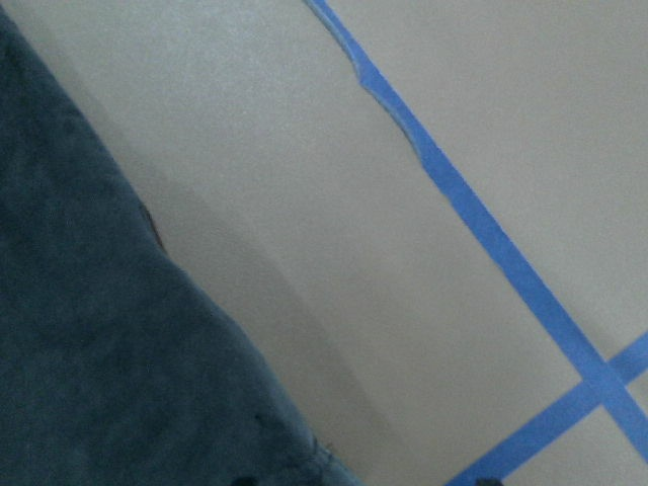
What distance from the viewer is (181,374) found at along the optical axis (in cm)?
16.3

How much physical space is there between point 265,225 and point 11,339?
0.330 ft

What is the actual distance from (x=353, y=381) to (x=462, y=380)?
0.04 metres

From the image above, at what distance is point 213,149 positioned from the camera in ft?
0.61

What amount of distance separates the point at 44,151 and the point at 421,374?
0.16m

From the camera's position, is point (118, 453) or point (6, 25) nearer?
point (118, 453)

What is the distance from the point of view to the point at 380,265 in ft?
0.58

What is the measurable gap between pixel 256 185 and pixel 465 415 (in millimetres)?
114

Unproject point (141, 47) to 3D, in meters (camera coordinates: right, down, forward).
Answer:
(-0.076, -0.080, 0.192)

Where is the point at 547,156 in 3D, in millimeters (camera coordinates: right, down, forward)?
(85, -33, 180)

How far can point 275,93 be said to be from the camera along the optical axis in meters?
0.19

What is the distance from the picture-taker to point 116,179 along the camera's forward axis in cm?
17.2

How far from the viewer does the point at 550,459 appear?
16.4 centimetres

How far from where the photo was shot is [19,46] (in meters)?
0.18

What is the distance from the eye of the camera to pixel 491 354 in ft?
0.56

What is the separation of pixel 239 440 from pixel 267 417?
0.01 m

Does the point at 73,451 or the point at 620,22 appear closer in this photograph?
the point at 73,451

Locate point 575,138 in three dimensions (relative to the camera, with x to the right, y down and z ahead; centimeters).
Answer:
(9.7, -4.0, 18.0)

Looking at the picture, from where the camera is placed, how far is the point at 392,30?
18.9 centimetres

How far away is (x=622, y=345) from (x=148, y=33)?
22.0cm
